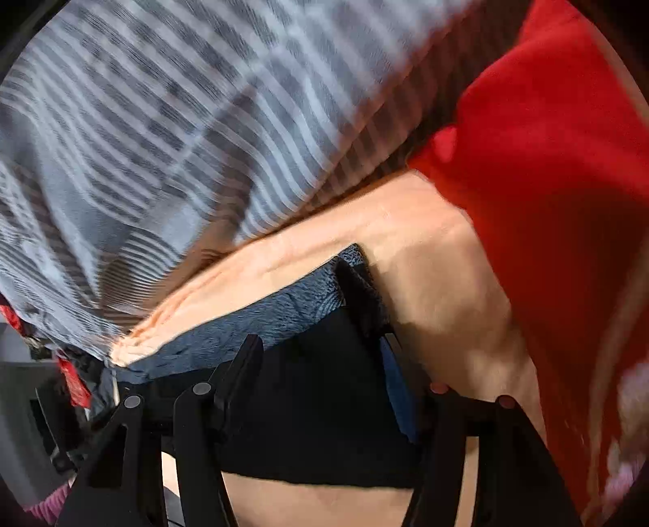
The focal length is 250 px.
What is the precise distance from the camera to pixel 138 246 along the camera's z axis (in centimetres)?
18.2

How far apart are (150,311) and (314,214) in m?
0.349

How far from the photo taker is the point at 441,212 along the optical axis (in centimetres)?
14.6

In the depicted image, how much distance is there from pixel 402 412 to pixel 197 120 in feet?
0.539

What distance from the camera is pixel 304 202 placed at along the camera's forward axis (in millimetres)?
172

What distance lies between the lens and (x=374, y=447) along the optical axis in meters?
0.125

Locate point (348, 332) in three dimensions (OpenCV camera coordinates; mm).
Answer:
(19, 35, 150)

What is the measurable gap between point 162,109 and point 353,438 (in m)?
0.227

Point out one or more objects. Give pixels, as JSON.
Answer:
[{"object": "red cloth", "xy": [560, 183]}]

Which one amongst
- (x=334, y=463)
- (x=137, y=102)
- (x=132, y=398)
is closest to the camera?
(x=132, y=398)

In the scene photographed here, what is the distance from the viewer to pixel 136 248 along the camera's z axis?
0.185m

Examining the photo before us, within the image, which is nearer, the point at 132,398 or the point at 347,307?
the point at 132,398

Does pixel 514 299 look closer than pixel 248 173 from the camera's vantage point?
Yes

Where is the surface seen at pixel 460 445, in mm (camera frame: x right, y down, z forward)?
(39, 46, 48)

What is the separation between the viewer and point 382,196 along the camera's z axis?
168 mm

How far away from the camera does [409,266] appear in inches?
6.13

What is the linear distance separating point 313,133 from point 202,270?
211mm

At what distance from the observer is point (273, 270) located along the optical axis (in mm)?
220
